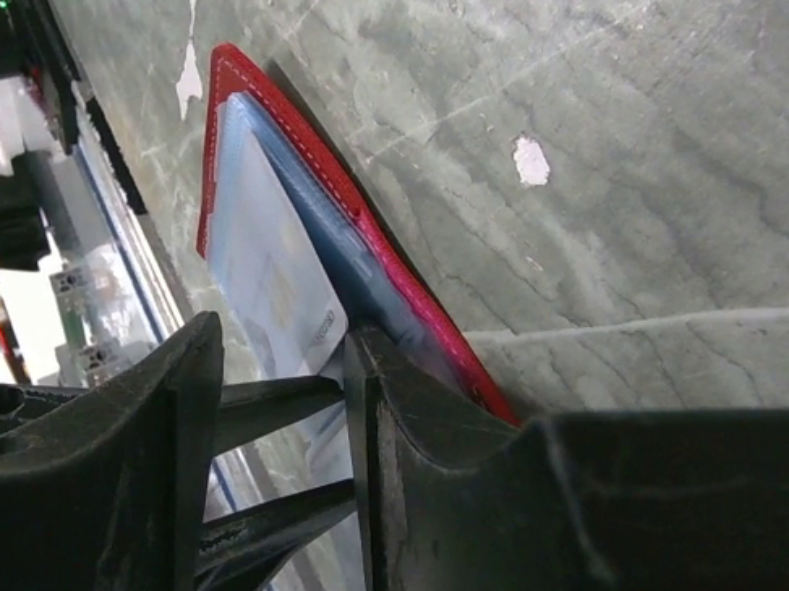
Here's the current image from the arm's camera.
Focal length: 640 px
Operator: With the camera turning rightward, would whatever is at the centre of the current view leave the shot earlier or later than the white VIP credit card near [261, 258]?
Robot: later
Operator: Should a person facing the camera turn right to look at the dark red card holder near [234, 72]?
Robot: yes
